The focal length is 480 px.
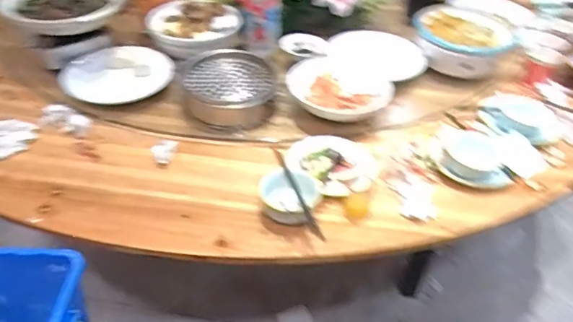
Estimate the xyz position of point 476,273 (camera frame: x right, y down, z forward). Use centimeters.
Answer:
(63.8, 37.6, 162.3)

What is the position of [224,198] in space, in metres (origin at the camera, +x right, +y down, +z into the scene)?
(-0.121, 0.072, 0.935)

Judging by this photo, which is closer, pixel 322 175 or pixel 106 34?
pixel 322 175

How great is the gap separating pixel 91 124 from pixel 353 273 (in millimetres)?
969

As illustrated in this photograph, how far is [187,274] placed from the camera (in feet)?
5.202

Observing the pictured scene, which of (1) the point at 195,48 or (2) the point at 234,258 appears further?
(1) the point at 195,48

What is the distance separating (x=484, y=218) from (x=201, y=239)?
525 mm

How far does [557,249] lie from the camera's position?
1.814 meters

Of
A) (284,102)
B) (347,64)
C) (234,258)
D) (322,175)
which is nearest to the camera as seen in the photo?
(234,258)

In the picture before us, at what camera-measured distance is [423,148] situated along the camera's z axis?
3.329ft

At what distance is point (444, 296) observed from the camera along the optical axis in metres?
1.585

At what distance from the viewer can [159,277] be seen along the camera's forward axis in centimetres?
157.5

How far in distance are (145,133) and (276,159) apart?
0.287m

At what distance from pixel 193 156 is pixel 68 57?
0.437m

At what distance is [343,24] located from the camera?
141.1 centimetres

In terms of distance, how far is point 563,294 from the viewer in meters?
1.661

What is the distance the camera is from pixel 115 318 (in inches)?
60.95

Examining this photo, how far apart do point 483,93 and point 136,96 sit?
2.714 ft

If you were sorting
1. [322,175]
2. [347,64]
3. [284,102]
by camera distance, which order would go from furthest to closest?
[347,64]
[284,102]
[322,175]

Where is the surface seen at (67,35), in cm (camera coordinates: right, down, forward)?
(-51.9, -29.7, 114.8)

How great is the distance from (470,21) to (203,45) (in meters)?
0.707

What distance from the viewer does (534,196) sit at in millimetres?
945

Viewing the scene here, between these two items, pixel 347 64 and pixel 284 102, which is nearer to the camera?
pixel 284 102
